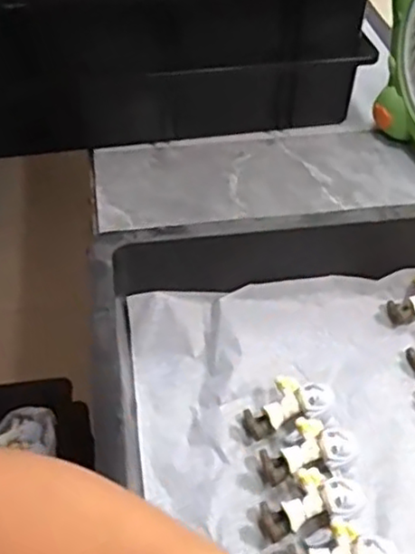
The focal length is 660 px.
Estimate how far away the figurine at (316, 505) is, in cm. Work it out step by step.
Edge pixels: (257, 521), (359, 487)
True span ≈ 6.8 cm
Apparent span = √((359 - 257)² + (521 - 487)²) = 108 px
Depth = focal length · true span / apparent span = 660 · 6.8 / 108 = 41.6 cm
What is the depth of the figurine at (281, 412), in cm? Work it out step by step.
Edge pixels: (241, 424), (327, 386)
True span ≈ 6.6 cm
Apparent span = √((327 - 241)² + (424 - 386)²) = 94 px
Depth = focal length · true span / apparent span = 660 · 6.6 / 94 = 46.3 cm
